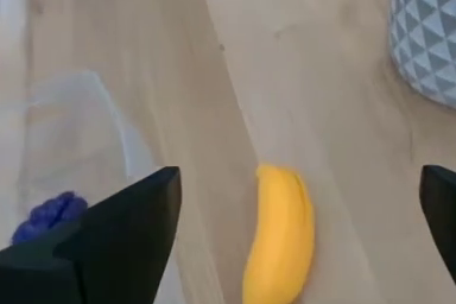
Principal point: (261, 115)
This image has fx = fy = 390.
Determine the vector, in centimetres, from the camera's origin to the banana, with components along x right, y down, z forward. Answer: [1.0, 8.1, 22.1]
